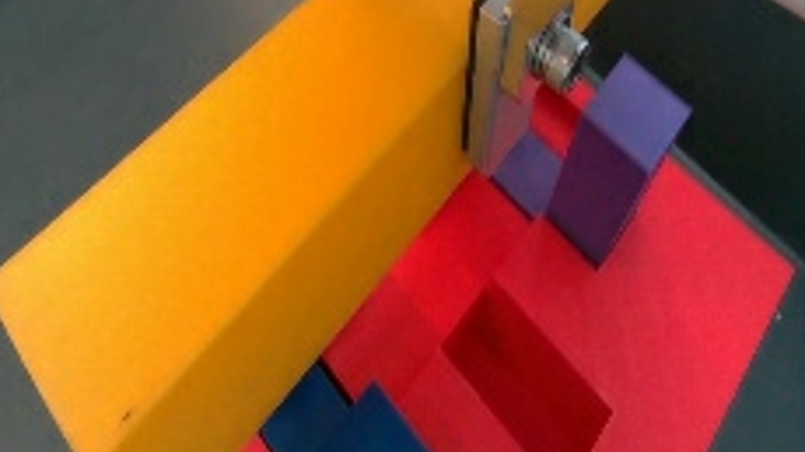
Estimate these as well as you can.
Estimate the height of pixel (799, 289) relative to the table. ~0.0 cm
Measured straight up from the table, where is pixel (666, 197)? ~5.5 cm
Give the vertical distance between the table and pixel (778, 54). ~7.4 cm
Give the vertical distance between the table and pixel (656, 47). ~4.0 cm
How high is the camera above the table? ~26.9 cm
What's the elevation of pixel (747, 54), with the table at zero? ~6.6 cm
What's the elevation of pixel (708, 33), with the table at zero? ~6.3 cm
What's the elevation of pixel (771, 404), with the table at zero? ~0.0 cm
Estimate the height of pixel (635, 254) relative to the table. ~5.5 cm
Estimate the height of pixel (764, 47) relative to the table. ~7.3 cm
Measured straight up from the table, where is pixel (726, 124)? ~3.2 cm
